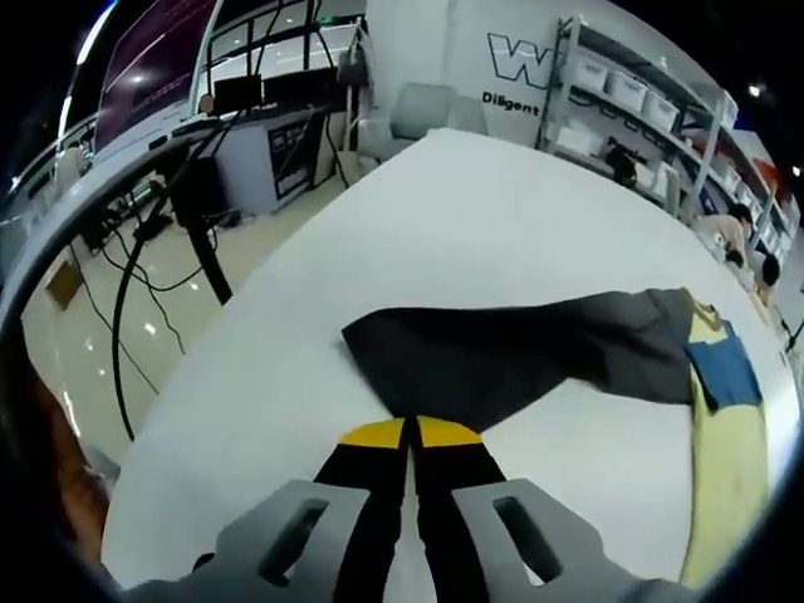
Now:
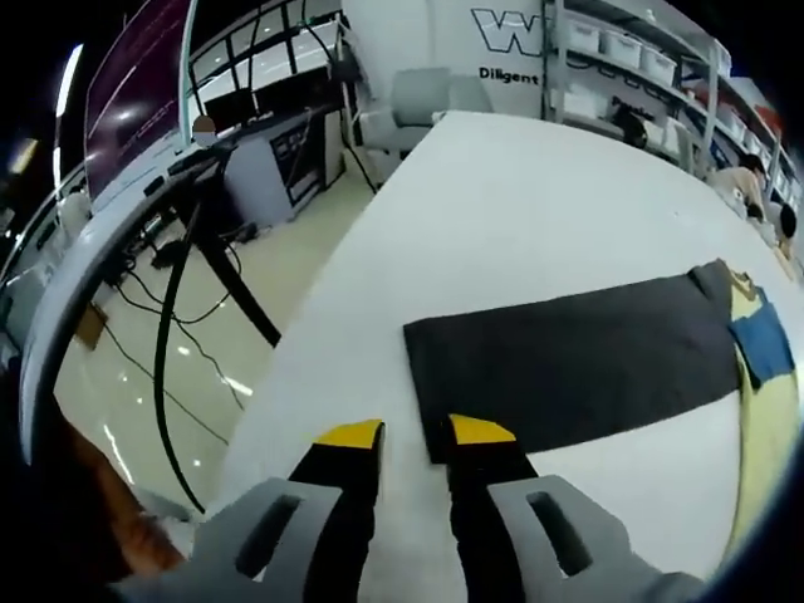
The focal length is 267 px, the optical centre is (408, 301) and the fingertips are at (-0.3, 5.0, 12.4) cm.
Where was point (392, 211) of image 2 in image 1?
[363, 205]
